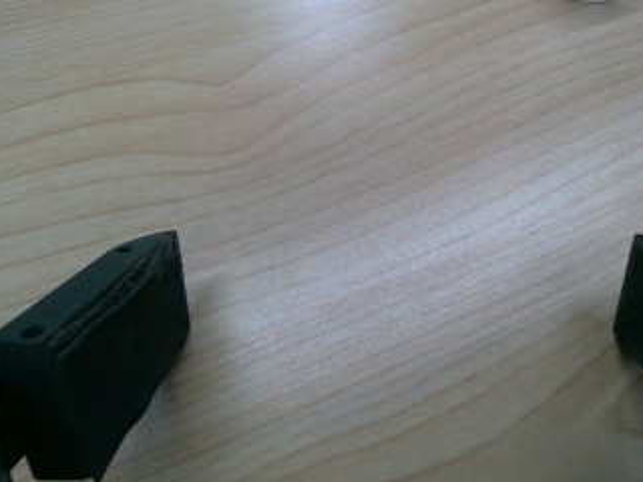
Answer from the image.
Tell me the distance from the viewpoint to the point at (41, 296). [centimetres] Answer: around 10.4 centimetres
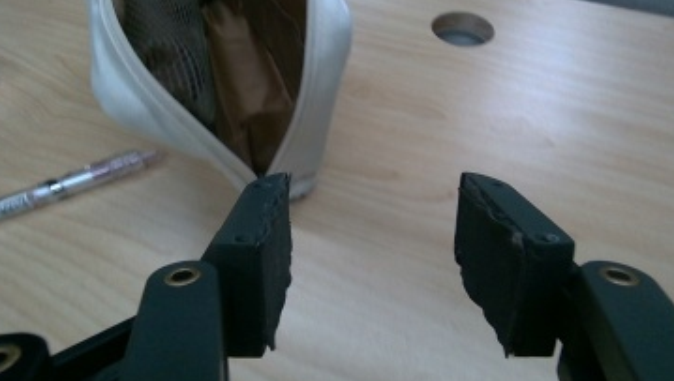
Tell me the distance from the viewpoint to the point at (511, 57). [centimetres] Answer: around 30.1 centimetres
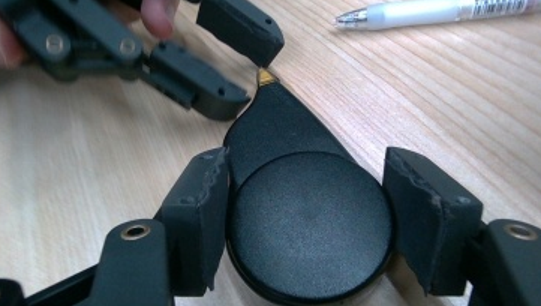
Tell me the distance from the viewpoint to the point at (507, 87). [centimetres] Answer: around 12.1 centimetres
